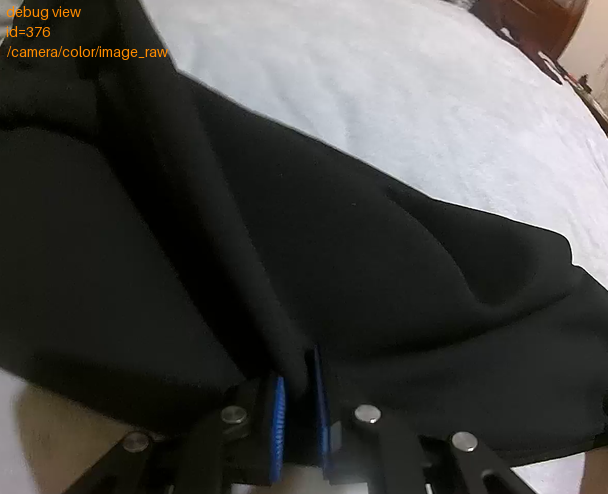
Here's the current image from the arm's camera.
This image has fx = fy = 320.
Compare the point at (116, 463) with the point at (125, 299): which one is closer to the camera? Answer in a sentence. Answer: The point at (116, 463) is closer to the camera.
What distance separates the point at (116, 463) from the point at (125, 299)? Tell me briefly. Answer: 9.3cm
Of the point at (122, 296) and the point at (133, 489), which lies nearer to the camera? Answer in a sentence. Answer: The point at (133, 489) is closer.
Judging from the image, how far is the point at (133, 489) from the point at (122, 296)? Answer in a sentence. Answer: My estimate is 10.4cm.
